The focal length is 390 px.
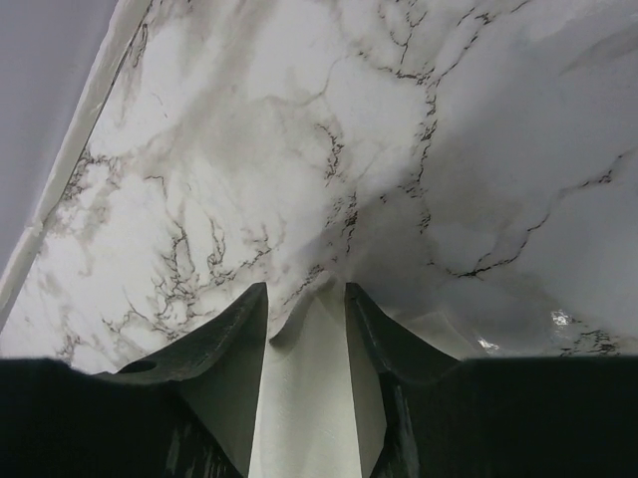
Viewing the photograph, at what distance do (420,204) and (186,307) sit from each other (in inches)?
6.04

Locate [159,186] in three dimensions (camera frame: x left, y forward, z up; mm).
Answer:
(82, 197, 27)

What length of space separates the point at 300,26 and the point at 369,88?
0.031 meters

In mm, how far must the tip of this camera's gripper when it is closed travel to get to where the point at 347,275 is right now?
17

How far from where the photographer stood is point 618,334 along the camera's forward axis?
0.107 meters

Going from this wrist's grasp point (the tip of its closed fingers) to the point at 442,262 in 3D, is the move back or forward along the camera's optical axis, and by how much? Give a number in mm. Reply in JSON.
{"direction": "back", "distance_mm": 21}

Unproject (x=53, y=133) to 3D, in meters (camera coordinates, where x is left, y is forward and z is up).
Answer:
(0.162, 0.234, 0.065)

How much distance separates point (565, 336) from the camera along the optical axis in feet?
0.378

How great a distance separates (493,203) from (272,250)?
0.092 m

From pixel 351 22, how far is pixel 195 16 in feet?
0.221

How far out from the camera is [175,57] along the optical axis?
0.160 meters

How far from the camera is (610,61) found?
8.9cm

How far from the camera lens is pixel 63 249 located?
0.286 m

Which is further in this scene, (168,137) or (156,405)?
(168,137)

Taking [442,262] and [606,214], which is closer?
[606,214]

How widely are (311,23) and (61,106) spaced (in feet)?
0.559

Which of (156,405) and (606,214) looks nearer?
(156,405)

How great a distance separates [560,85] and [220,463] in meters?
0.116

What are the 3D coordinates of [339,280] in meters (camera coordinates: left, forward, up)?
(-0.007, 0.154, -0.015)

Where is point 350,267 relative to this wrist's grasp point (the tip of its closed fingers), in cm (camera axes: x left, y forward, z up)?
(-1.7, 0.0, 1.0)

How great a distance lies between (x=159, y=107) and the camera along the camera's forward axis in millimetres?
176

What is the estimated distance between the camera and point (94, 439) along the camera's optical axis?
0.042 meters

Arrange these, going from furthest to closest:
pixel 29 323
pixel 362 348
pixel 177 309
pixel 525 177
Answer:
1. pixel 29 323
2. pixel 177 309
3. pixel 525 177
4. pixel 362 348

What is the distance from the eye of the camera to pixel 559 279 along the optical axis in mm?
111

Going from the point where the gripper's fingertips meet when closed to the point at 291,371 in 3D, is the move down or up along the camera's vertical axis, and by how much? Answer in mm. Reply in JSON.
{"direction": "down", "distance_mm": 43}

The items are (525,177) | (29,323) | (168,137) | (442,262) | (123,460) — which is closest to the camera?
(123,460)

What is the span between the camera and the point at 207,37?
148 millimetres
